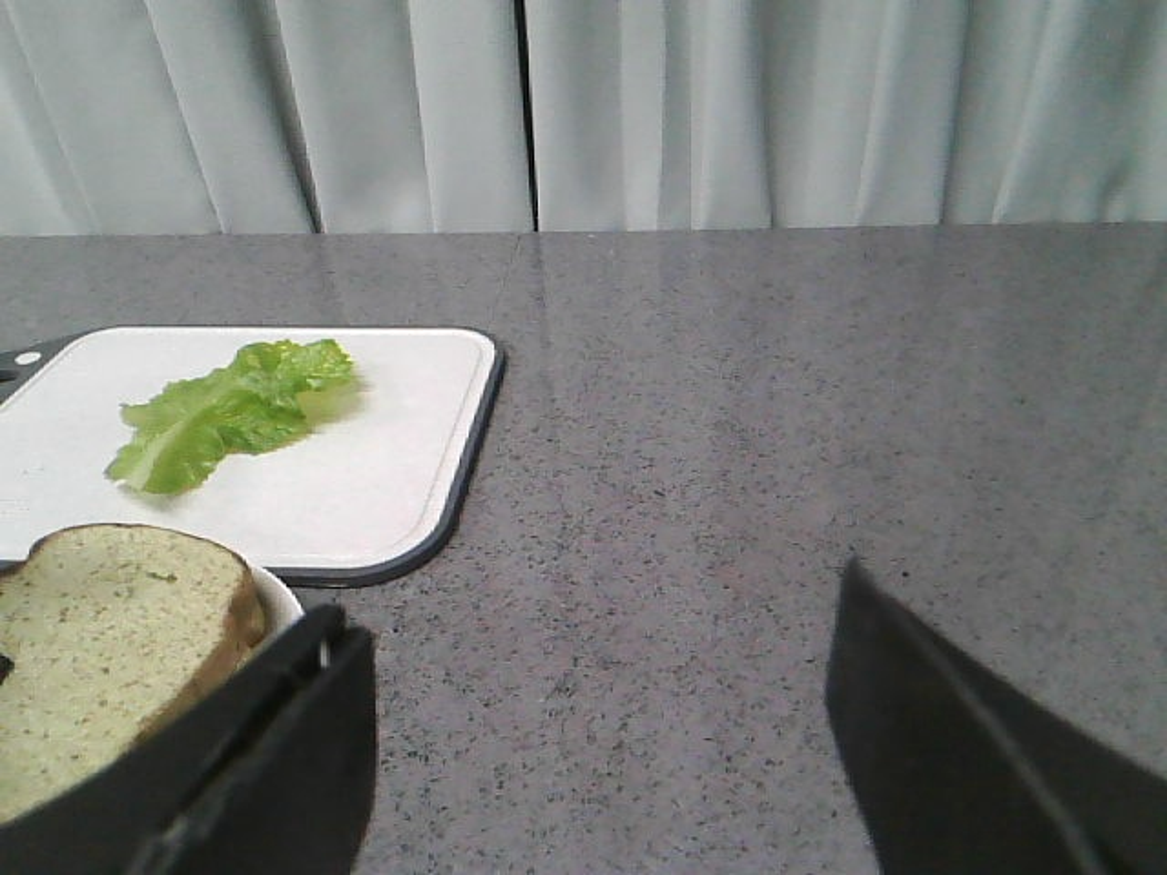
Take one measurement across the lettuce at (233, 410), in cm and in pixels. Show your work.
Actual span ~ 14.6 cm
Edge pixels: (107, 472), (346, 356)
Apparent span = sqrt((346 - 107)**2 + (472 - 356)**2) = 266 px
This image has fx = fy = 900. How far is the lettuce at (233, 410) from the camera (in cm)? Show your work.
Depth = focal length * actual span / apparent span = 900 * 14.6 / 266 = 49.4 cm
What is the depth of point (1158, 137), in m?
0.70
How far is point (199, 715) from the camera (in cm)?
8.6
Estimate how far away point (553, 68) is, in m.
0.70
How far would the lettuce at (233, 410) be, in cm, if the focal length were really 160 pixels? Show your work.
Depth = focal length * actual span / apparent span = 160 * 14.6 / 266 = 8.8 cm
